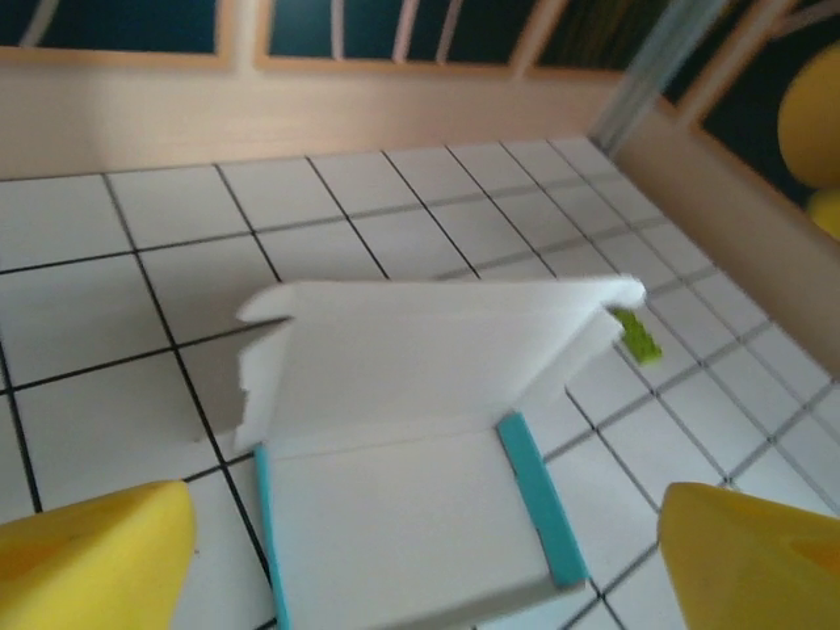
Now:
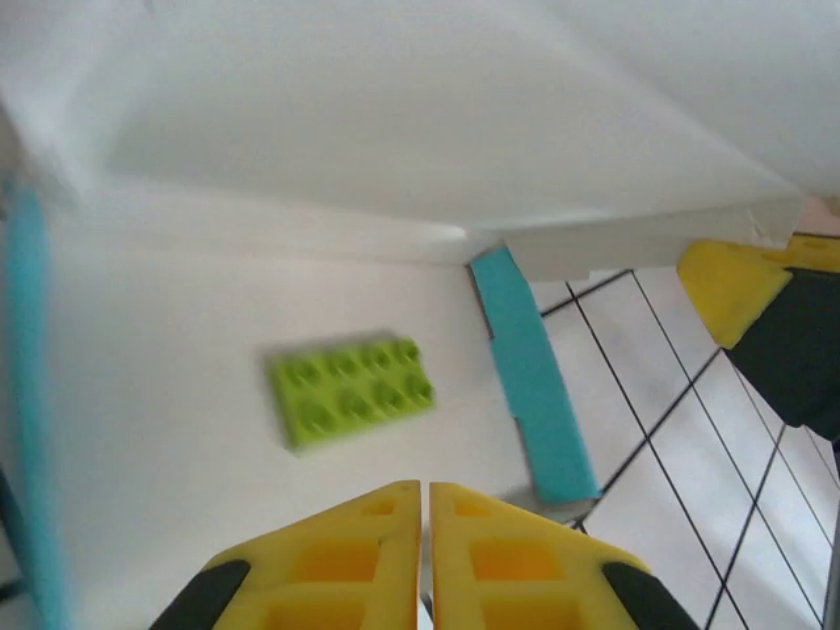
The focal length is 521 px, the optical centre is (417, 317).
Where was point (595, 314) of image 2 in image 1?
[616, 438]
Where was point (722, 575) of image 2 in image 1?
out of view
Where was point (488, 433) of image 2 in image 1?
[521, 536]
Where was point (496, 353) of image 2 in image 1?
[523, 482]
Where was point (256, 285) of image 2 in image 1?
[368, 464]
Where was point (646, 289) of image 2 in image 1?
[672, 406]
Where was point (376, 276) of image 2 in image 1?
[437, 445]
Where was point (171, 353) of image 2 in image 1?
[330, 507]
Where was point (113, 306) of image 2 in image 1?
[303, 487]
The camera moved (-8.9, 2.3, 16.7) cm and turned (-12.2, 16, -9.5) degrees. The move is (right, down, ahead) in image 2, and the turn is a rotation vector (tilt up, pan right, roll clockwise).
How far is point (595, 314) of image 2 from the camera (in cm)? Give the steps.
In image 1: (616, 438)
Lens distortion: small
Corrected for the turn = (616, 438) rotated by (12.2, -16, 9.5) degrees = (447, 338)
Parallax in x = 447 - 595 = -148 px
Pixels from centre = 447 - 417 = 30 px
Depth = (focal length · move right - pixels from centre · move ahead) / parallax = (521 · (-8.9) - 30 · 16.7) / (-148) = (-4636.9 - 501) / (-148) = -5137.9 / (-148) = 34.7 cm
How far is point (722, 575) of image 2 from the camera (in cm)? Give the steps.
In image 1: out of view, so can't triangulate
Depth ≈ 32.3 cm
